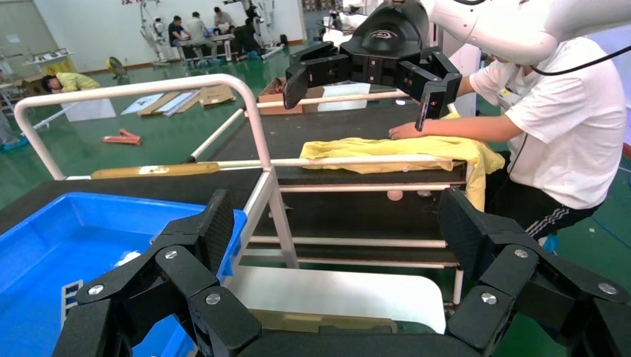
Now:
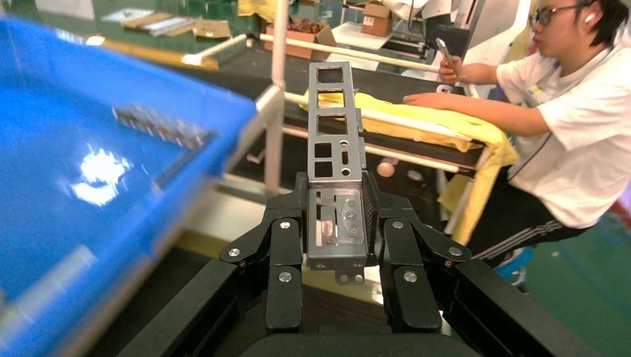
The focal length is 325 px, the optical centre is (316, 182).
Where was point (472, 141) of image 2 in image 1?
[454, 160]
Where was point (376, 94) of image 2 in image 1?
[363, 134]
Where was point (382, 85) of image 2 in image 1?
[369, 121]
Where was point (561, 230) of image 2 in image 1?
[570, 215]
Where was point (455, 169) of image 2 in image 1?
[448, 187]
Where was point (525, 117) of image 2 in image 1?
[496, 126]
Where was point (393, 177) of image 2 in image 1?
[404, 199]
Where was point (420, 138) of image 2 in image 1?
[408, 169]
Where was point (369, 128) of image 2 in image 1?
[362, 171]
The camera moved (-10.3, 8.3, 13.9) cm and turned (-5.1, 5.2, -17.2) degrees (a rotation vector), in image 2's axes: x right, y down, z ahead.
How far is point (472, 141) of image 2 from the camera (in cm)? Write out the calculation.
Match in image 1: (454, 160)
Lens distortion: small
Corrected for the turn = (454, 160) rotated by (5.1, -5.2, 17.2) degrees = (426, 169)
Disparity in x = 426 - 472 = -46 px
Pixels from centre = 426 - 316 = 110 px
Depth = (focal length · move right - pixels from centre · move ahead) / disparity = (325 · (-10.3) - 110 · 13.9) / (-46) = (-3347.5 - 1529) / (-46) = -4876.5 / (-46) = 106.0 cm
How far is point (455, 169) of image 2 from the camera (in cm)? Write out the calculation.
Match in image 1: (448, 187)
Lens distortion: small
Corrected for the turn = (448, 187) rotated by (5.1, -5.2, 17.2) degrees = (412, 192)
Disparity in x = 412 - 455 = -43 px
Pixels from centre = 412 - 316 = 96 px
Depth = (focal length · move right - pixels from centre · move ahead) / disparity = (325 · (-10.3) - 96 · 13.9) / (-43) = (-3347.5 - 1334.4) / (-43) = -4681.9 / (-43) = 108.9 cm
